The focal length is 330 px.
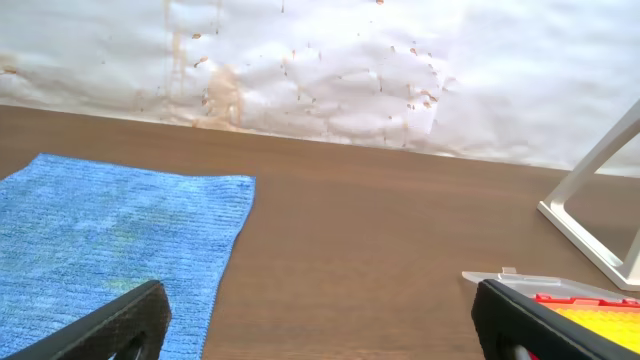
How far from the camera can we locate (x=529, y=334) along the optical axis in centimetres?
6.7

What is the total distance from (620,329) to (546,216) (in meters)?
0.270

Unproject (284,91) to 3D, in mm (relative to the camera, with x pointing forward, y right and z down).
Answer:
(575, -51, -159)

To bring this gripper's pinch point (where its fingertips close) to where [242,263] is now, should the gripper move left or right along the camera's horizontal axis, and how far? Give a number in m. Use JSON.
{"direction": "left", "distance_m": 0.072}

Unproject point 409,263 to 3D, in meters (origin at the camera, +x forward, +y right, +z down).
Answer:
(0.362, 0.108, 0.092)

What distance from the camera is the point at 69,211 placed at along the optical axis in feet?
1.164

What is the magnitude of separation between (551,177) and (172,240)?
67.2 cm

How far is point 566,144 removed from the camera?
639mm

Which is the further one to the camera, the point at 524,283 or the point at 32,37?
the point at 32,37

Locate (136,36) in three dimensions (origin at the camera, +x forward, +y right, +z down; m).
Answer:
(0.529, -0.291, -0.238)

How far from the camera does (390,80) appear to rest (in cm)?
57.1

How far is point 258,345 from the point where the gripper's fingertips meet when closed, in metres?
0.192

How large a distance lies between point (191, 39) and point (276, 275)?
1.388 feet

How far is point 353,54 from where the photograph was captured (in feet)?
1.801

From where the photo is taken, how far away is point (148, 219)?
14.24 inches

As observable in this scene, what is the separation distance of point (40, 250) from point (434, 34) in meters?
0.602

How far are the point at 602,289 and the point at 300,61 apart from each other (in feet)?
1.690

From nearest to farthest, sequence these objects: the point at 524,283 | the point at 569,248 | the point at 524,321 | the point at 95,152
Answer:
the point at 524,321
the point at 524,283
the point at 569,248
the point at 95,152

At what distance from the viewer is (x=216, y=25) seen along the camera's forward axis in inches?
20.63

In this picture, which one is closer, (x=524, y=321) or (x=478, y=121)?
(x=524, y=321)

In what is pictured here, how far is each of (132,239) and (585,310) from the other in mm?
414

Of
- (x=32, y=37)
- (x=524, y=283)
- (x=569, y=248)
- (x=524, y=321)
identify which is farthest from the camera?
(x=32, y=37)

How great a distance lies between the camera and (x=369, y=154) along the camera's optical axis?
1.949 ft

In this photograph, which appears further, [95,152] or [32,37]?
[32,37]

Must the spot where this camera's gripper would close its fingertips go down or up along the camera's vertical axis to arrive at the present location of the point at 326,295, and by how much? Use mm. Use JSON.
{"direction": "down", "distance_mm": 73}

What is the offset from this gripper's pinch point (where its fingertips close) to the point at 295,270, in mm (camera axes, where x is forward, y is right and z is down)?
(235, -18, 55)

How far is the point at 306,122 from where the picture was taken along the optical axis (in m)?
0.603
